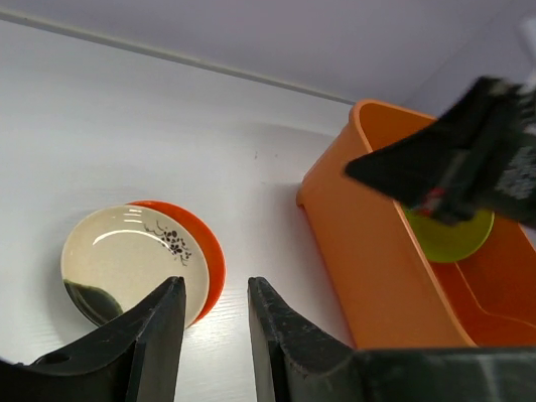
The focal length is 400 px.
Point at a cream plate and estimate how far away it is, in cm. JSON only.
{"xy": [121, 252], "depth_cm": 41.4}
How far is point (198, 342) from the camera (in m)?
0.414
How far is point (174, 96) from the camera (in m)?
0.607
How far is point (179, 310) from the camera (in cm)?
13.9
